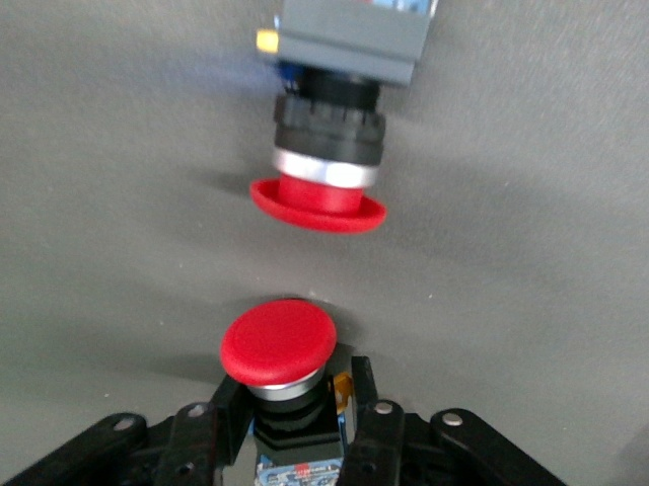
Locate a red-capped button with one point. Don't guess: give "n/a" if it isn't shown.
(279, 345)
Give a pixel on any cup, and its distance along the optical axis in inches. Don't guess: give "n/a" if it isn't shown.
n/a
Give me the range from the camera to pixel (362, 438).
The camera sees pixel (362, 438) at a depth of 3.8 in.
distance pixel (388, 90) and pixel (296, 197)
A straight line from pixel (388, 90) to pixel (296, 197) would be 1.8 in long.
